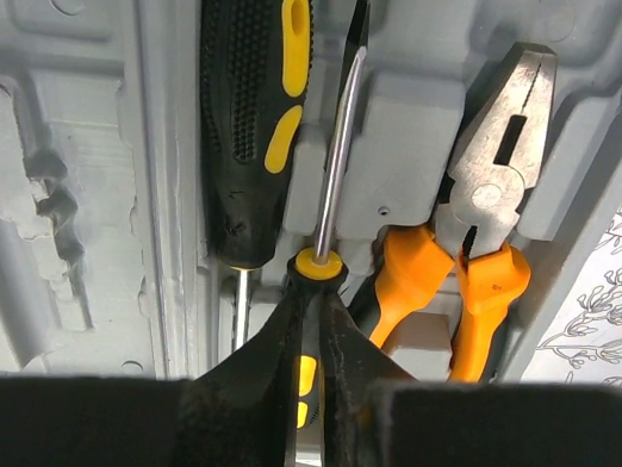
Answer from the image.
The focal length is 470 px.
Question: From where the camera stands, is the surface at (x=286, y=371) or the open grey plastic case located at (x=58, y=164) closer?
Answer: The surface at (x=286, y=371).

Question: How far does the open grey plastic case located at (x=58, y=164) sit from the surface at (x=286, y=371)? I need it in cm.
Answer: 9.5 cm.

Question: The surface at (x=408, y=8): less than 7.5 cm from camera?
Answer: Nope.

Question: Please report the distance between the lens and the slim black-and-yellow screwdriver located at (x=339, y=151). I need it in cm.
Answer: 11.4 cm.

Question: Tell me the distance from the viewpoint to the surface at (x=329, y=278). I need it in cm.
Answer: 13.5 cm.

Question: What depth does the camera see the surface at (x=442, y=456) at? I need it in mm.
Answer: 30 mm.

